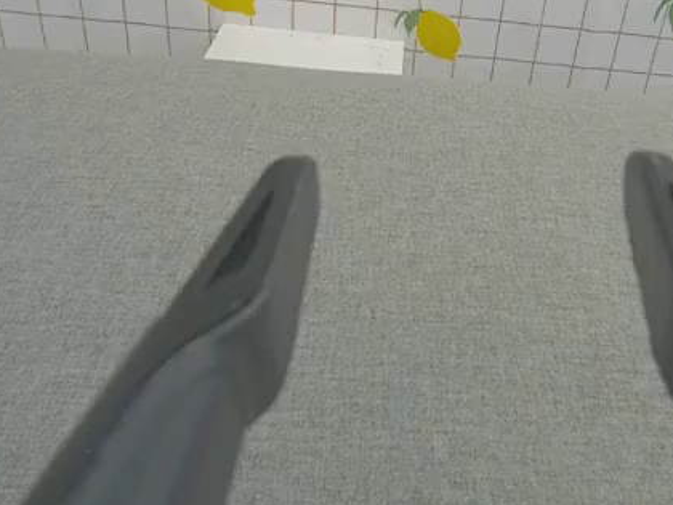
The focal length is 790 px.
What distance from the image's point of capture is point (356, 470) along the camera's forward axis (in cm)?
22.8

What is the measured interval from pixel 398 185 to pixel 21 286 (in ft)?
0.46

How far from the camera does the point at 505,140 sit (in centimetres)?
35.4

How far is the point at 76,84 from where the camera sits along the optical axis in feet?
1.29

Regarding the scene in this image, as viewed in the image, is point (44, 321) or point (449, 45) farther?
point (449, 45)

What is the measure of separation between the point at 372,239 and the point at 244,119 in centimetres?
10.1

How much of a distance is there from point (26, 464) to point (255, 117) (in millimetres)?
184

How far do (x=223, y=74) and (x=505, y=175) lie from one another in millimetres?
154

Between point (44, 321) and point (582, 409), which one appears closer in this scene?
point (582, 409)

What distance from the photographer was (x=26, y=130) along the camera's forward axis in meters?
0.36

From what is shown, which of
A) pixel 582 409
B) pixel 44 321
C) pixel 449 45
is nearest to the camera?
pixel 582 409

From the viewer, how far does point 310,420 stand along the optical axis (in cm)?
24.0

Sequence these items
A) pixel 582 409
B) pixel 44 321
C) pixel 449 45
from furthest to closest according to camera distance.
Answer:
1. pixel 449 45
2. pixel 44 321
3. pixel 582 409

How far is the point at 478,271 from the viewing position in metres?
0.29

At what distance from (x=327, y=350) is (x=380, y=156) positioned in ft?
0.36

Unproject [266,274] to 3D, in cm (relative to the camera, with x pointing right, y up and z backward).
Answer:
(-0.8, -0.2, -9.1)

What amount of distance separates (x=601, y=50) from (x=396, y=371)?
0.71 meters

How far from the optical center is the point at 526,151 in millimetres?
347

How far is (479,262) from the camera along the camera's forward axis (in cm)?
29.0

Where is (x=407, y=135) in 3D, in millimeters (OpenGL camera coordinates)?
(31, 53, -354)

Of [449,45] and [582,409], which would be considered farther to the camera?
[449,45]

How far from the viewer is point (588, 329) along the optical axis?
266 mm

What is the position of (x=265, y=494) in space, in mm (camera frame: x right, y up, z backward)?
(-18, -62, -224)
